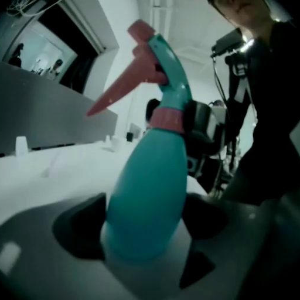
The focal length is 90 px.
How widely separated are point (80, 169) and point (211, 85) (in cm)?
265.5

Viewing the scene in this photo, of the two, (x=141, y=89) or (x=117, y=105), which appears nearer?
(x=117, y=105)

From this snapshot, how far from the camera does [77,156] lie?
10.23 inches

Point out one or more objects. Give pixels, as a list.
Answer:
- pink trigger (125, 82)

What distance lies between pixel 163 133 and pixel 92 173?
21.1 cm

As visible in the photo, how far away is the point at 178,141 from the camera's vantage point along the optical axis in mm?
74

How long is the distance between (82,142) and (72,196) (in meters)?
0.402

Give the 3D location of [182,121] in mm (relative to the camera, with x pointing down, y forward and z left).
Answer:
(-26, 76, -30)

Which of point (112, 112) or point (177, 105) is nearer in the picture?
point (177, 105)

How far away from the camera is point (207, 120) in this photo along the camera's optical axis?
7.4 centimetres

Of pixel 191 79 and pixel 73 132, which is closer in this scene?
pixel 73 132

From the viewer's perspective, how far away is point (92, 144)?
46.3 centimetres

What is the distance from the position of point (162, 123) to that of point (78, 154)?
0.349m

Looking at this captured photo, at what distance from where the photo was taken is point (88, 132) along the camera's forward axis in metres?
0.430

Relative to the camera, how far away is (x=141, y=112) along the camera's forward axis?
6.499 ft

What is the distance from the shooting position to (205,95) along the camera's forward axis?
164.5cm

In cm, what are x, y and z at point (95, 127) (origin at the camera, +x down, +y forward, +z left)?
(-13.6, 47.5, 33.3)

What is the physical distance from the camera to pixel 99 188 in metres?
0.154
